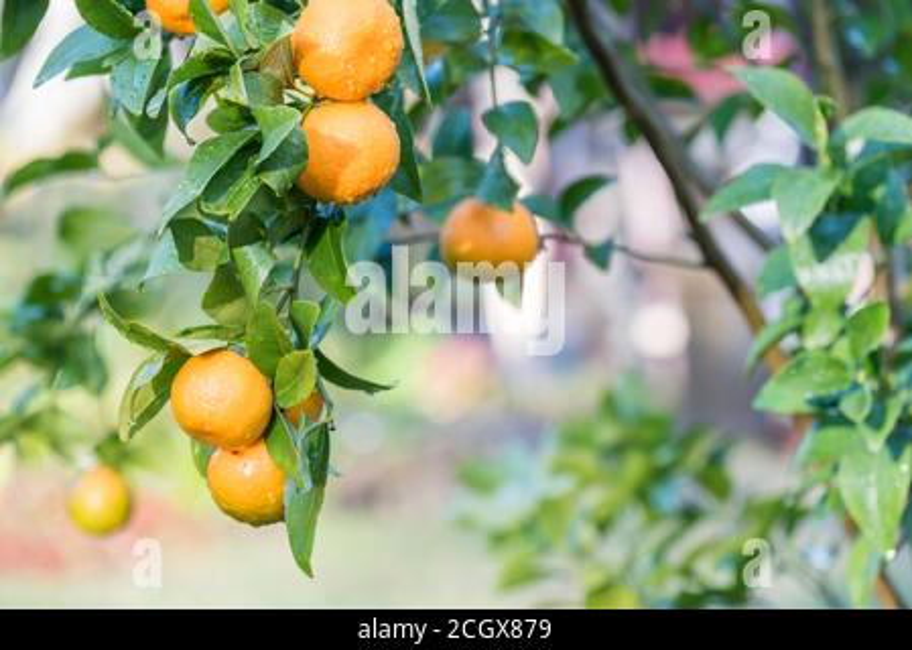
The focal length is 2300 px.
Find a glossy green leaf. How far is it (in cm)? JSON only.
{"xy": [206, 167], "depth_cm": 117.7}
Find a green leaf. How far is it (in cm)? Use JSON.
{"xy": [307, 500], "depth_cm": 122.6}
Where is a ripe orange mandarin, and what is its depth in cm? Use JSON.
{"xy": [222, 399], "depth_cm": 120.5}
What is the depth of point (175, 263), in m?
1.24
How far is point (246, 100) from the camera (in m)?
1.17
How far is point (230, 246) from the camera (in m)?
1.23
